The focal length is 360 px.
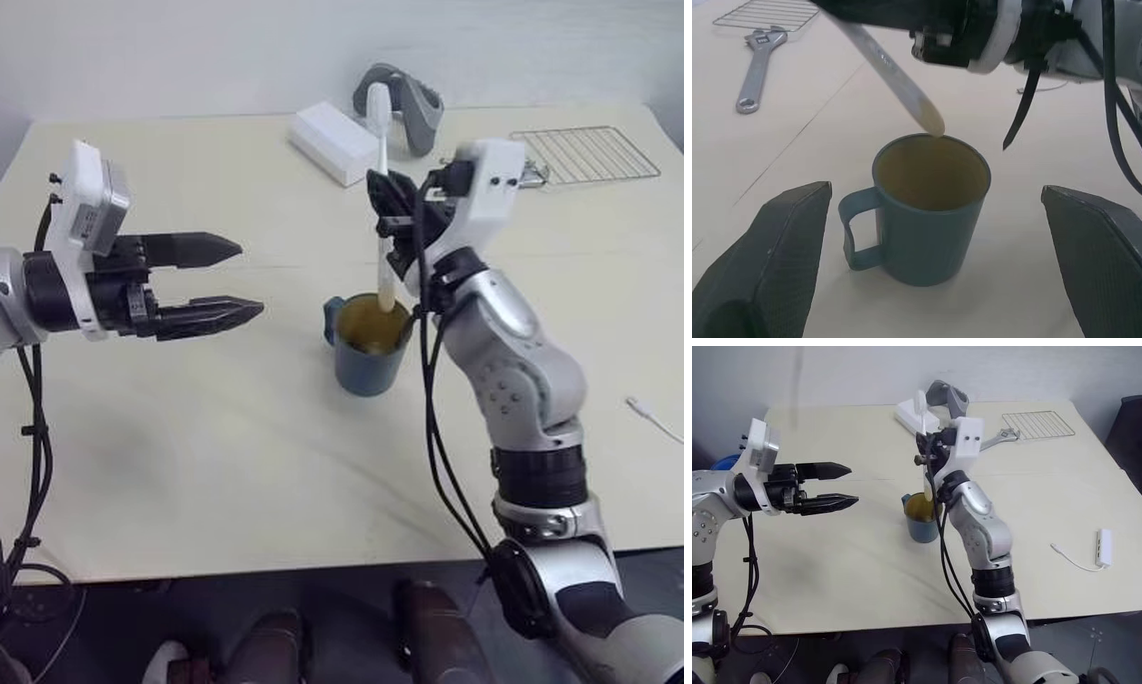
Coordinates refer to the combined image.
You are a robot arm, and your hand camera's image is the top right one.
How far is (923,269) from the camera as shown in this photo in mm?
263

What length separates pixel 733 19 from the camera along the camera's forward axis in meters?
0.68

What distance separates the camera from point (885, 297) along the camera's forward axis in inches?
10.86

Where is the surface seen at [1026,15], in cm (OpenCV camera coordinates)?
(6.0, -8.5, 19.9)

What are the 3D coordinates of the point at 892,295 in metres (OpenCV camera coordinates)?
(-0.019, 0.098, 0.278)

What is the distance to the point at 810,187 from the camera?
94 millimetres

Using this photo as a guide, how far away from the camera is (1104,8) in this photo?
0.19 meters

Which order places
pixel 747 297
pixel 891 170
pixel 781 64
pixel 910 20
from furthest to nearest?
pixel 781 64, pixel 891 170, pixel 910 20, pixel 747 297

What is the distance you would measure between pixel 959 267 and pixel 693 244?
0.742 ft

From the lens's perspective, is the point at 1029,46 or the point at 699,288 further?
the point at 1029,46

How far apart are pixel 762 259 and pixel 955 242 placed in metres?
0.20

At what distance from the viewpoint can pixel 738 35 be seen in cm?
61.4

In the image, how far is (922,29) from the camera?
0.18 metres

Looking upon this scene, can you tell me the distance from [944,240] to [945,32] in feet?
0.43

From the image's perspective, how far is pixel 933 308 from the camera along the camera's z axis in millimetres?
272

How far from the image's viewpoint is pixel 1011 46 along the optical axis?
8.24 inches

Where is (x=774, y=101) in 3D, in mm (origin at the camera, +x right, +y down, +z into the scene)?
(-185, -88, 465)

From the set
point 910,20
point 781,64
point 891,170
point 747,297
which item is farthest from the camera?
point 781,64

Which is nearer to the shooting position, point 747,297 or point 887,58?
point 747,297

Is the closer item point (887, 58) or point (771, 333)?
point (771, 333)

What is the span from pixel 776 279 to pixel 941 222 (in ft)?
0.55

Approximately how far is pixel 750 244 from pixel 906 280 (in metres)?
0.23

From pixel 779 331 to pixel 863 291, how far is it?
0.734 ft
